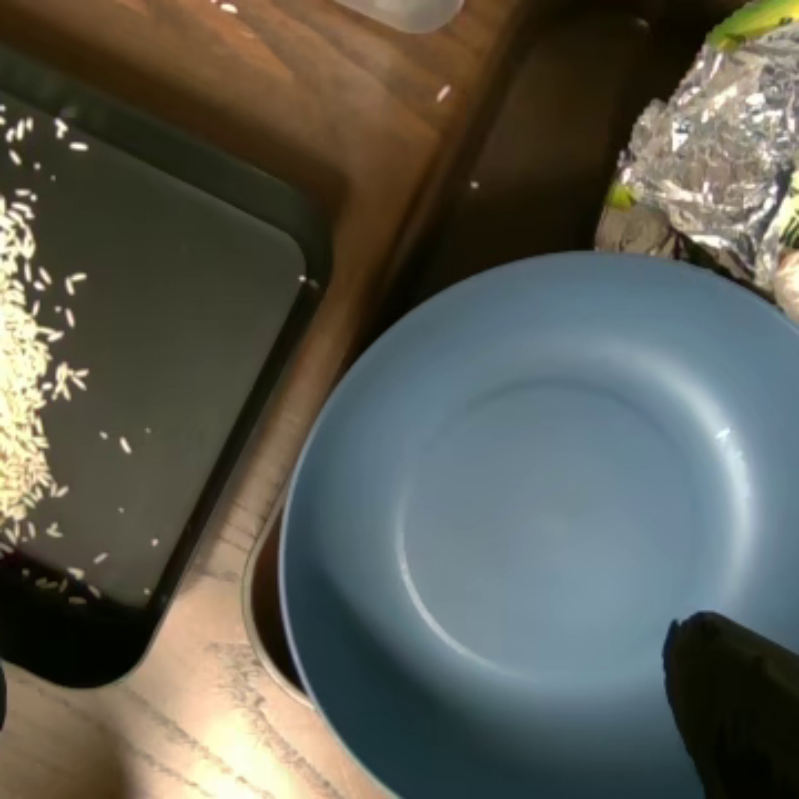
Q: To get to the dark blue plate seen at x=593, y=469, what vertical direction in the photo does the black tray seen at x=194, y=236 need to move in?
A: Down
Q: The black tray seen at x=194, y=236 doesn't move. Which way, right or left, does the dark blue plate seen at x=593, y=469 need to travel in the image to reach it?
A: Left
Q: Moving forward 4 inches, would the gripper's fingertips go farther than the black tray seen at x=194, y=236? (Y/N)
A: N
